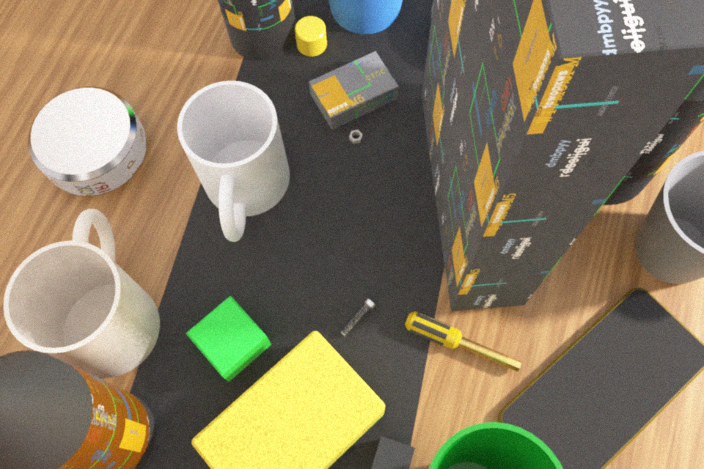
(1) Give the depth of the can located at (87, 141) relative to the camera. Tell me briefly.
Solution: 53.2 cm.
(2) Out of the sponge located at (293, 415) and the mug located at (231, 138), which is closer in? Answer in a sentence.
Solution: That would be the sponge.
(3) What is the depth separation between the surface at (526, 218) and the bolt located at (358, 316), the farther of the two? Tell me briefly.
Solution: By about 15.7 cm.
(4) Work out how far the bolt located at (358, 316) is from the can located at (87, 141). Tell me briefly.
Solution: Approximately 24.9 cm.
(5) Between the mug located at (231, 138) and the sponge located at (293, 415), what's the distance? Tell me briefly.
Solution: ~23.0 cm
